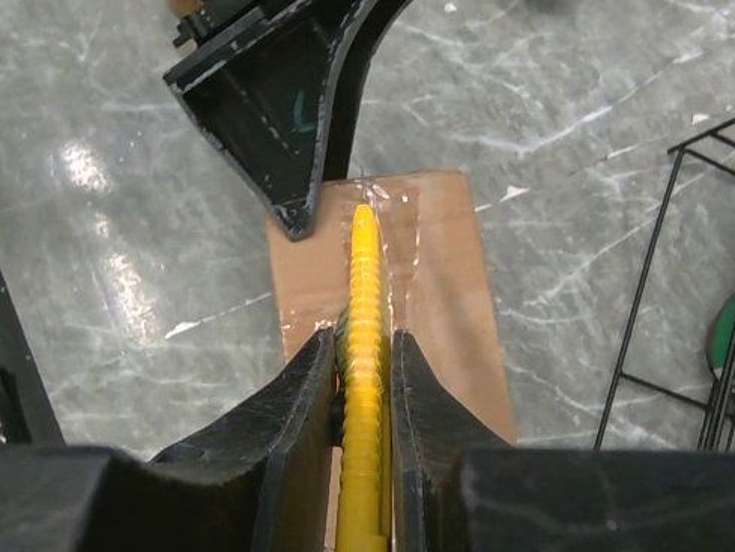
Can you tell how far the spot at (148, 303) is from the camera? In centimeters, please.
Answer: ~48.0 centimeters.
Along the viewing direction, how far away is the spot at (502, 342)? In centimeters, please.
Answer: ~50.0 centimeters.
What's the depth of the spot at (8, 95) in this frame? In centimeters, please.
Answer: ~48.9 centimeters.
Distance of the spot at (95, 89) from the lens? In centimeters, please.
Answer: ~49.5 centimeters.
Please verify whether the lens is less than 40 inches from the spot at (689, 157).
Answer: Yes.
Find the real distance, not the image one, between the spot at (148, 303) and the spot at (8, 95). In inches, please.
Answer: ~8.2 inches.
